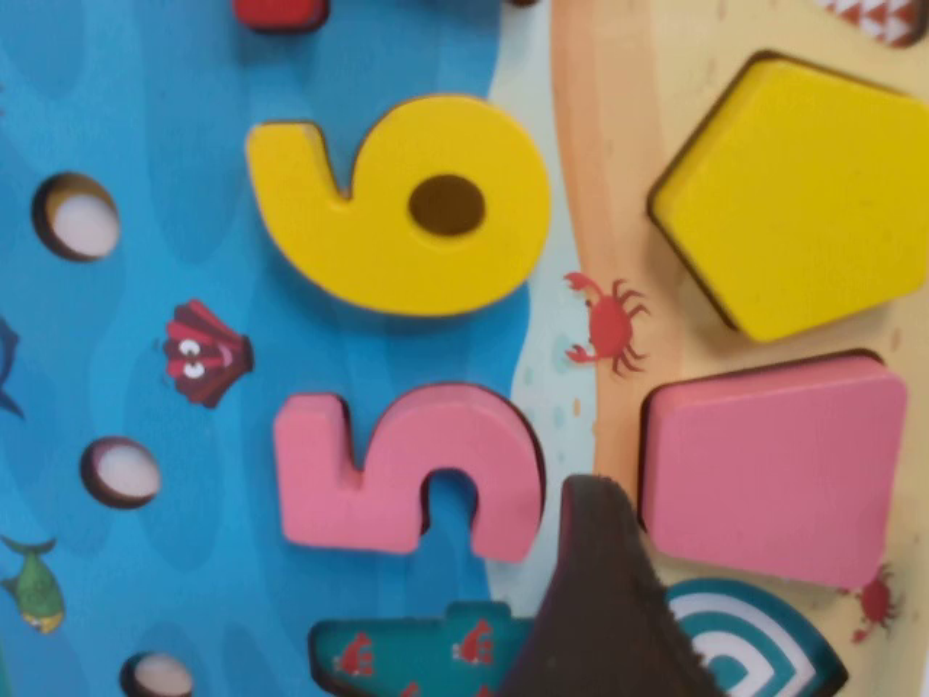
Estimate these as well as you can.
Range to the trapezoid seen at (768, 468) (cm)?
12.4
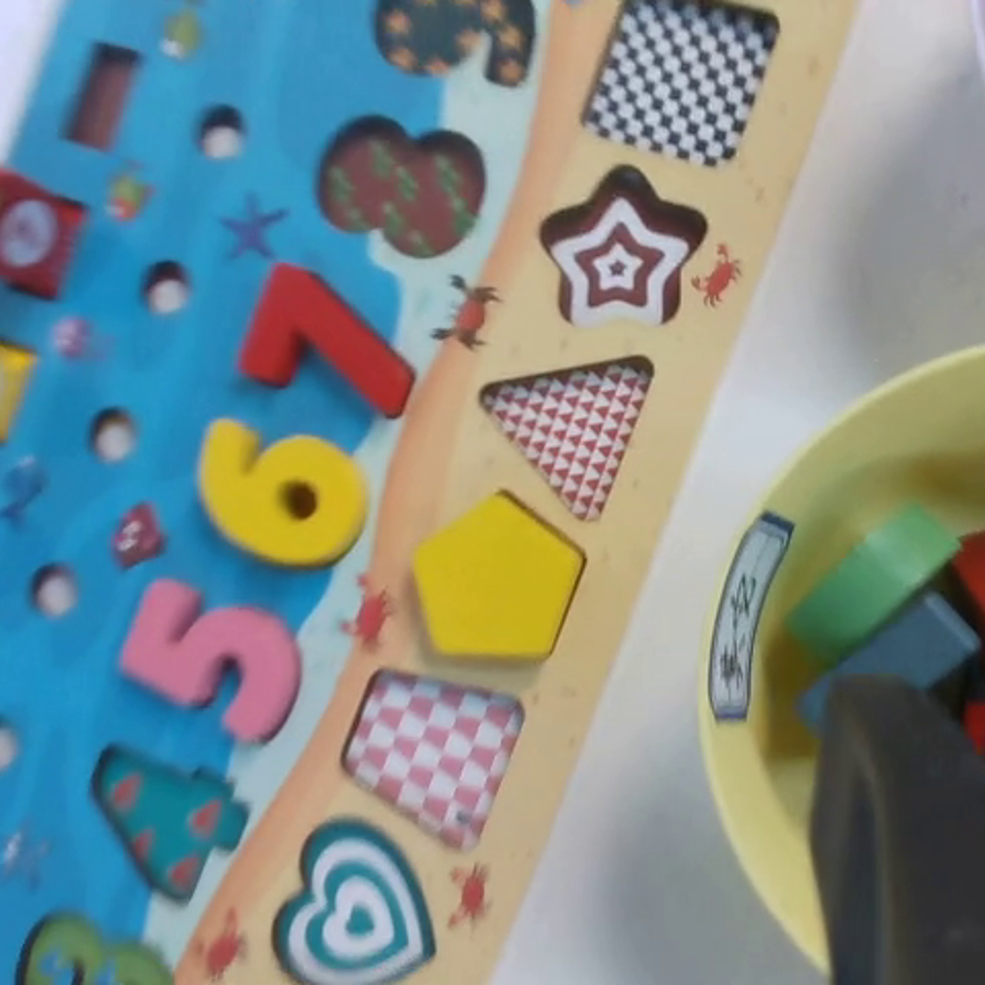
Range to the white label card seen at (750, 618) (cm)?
22.7
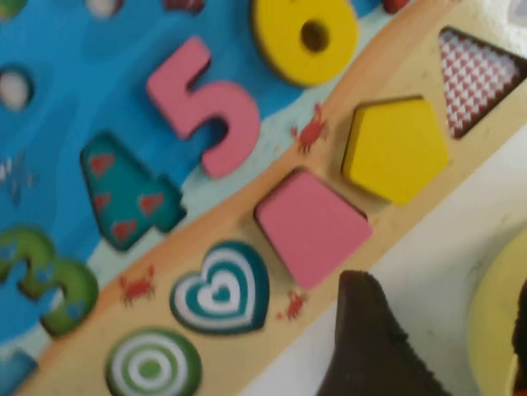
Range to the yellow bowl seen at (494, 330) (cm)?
16.9
